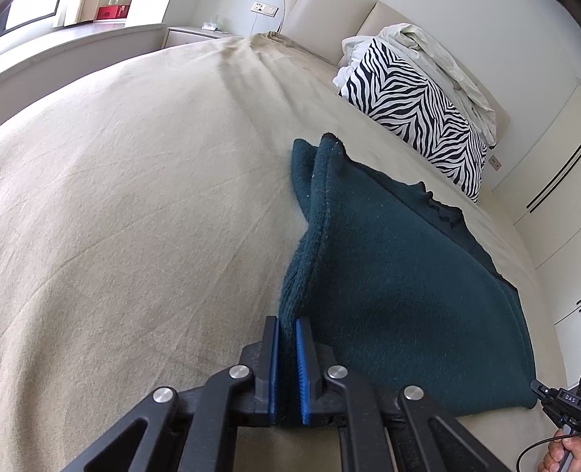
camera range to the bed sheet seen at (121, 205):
5 in
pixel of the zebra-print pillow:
(419, 115)
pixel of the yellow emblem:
yellow emblem not found
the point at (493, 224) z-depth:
26 in
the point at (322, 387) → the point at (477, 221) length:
27 in
